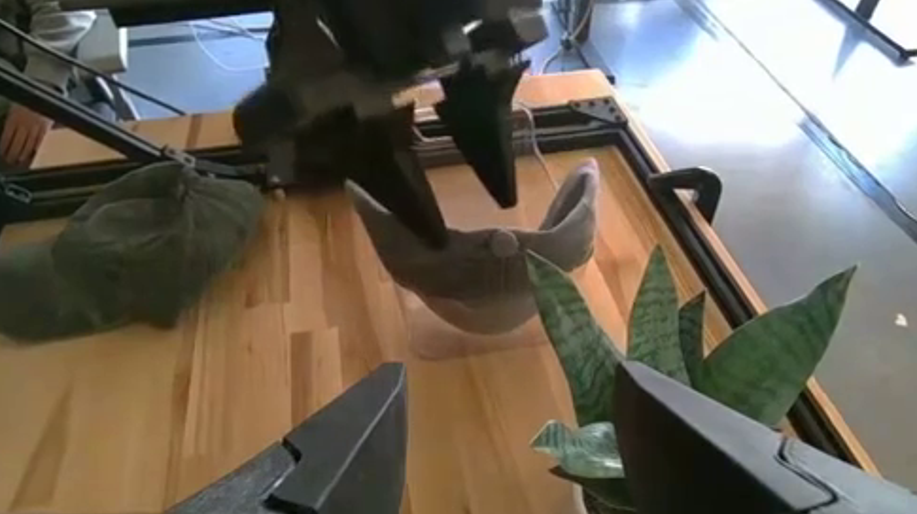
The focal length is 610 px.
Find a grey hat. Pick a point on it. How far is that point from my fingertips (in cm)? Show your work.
Where the fingertips would meet: at (520, 386), depth ≈ 10.9 cm
Grey hat: at (159, 231), depth ≈ 57.7 cm
Forward = object depth − fingertip depth = 57.7 − 10.9 = 46.8 cm
Right of the fingertips ≈ -29.7 cm
Down from the fingertips ≈ -6.7 cm
Distance = √(forward² + right² + down²) = √(46.8² + (-29.7)² + (-6.7)²) = 55.8 cm
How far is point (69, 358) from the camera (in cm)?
55.7
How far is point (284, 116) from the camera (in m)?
0.239
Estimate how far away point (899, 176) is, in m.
2.124
